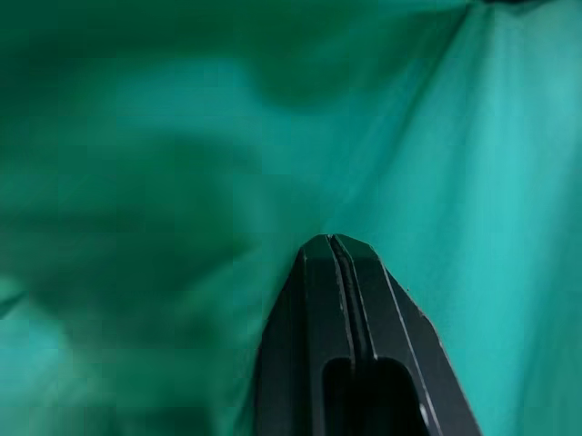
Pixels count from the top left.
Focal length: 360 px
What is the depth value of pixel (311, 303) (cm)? 6.5 cm
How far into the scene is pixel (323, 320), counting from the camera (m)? 0.063 m
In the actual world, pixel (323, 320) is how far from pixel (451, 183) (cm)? 6.7 cm
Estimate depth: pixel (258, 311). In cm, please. 7.4 cm
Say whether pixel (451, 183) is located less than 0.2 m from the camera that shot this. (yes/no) yes
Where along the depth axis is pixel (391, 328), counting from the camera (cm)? 6.3 cm
